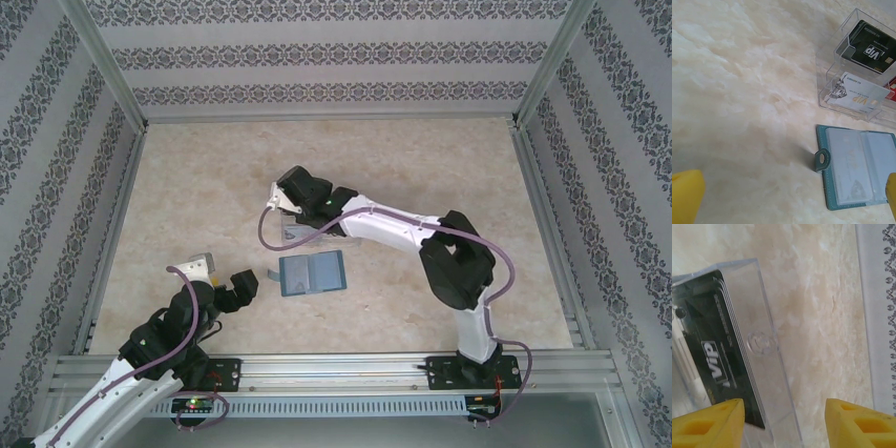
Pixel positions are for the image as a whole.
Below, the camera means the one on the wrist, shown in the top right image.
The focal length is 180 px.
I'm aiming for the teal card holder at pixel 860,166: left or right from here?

right

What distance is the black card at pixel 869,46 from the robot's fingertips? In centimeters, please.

22.2 centimeters

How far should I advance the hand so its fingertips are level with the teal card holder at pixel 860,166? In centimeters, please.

12.0 centimeters

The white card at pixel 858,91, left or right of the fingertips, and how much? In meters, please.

right by 0.091 meters

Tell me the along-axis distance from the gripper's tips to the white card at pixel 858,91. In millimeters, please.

186 millimeters

